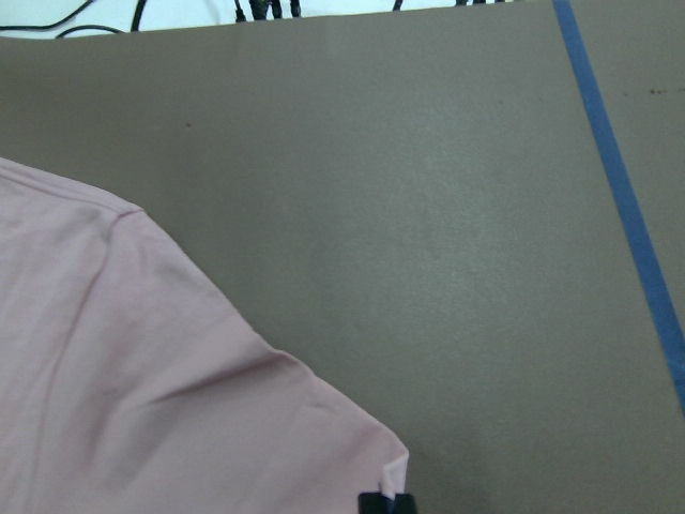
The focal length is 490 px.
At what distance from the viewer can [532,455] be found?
0.618 ft

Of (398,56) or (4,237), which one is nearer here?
(4,237)

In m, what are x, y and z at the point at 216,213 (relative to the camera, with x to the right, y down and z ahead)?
(-0.063, -0.021, 0.244)

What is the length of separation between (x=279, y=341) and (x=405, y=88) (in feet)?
0.511

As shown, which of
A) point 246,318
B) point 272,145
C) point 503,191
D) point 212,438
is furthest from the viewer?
point 272,145

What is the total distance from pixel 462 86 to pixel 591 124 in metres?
0.070

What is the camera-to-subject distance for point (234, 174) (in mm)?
255

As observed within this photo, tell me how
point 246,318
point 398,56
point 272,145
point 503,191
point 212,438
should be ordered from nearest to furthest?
1. point 212,438
2. point 246,318
3. point 503,191
4. point 272,145
5. point 398,56

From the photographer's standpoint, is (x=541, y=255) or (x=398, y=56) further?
(x=398, y=56)

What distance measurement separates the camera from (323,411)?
0.653 ft

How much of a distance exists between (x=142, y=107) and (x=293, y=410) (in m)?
0.190

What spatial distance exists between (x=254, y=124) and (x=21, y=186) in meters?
0.124

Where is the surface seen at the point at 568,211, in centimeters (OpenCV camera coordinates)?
(10.7, -2.1, 23.4)

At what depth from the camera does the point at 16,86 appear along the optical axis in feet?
0.955

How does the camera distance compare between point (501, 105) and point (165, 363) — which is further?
point (501, 105)

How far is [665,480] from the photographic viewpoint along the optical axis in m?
0.182

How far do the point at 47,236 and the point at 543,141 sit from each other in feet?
0.826

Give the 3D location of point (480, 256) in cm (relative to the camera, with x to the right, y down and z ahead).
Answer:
(6.2, 0.0, 22.7)

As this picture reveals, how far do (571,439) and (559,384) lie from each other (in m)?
0.021

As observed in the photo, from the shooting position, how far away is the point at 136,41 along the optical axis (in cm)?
30.3

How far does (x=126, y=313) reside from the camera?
8.73 inches

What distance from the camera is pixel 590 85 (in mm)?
268

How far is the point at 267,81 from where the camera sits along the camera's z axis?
28.2 cm
